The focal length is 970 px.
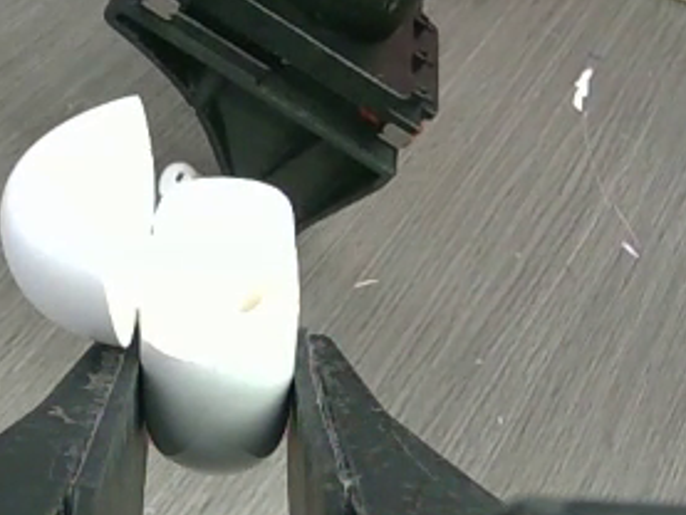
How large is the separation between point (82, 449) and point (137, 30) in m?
0.20

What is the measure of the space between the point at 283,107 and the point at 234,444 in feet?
0.57

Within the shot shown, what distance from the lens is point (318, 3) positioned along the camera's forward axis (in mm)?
262

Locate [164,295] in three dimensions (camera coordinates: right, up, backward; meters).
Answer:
(-0.022, -0.005, -0.120)

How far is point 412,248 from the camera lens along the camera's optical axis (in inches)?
15.44

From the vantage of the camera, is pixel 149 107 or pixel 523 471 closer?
pixel 523 471

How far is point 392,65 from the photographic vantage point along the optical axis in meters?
0.28

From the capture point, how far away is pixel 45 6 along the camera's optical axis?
0.40m

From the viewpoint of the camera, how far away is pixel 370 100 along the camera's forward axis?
275 mm

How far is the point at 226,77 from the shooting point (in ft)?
0.92

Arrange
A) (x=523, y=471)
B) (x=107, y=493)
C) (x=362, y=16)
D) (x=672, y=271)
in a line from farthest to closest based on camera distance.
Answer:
(x=672, y=271) → (x=523, y=471) → (x=362, y=16) → (x=107, y=493)

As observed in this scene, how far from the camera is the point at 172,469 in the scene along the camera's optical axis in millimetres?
313

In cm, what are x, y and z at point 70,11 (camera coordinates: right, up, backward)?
(-11.8, 10.7, -40.7)

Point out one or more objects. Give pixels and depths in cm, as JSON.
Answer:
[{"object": "white charging case", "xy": [219, 295], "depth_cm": 12.3}]

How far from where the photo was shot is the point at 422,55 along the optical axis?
0.30 m

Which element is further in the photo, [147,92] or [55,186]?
[147,92]

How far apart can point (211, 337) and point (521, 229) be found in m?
0.31

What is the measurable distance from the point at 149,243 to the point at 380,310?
0.25m
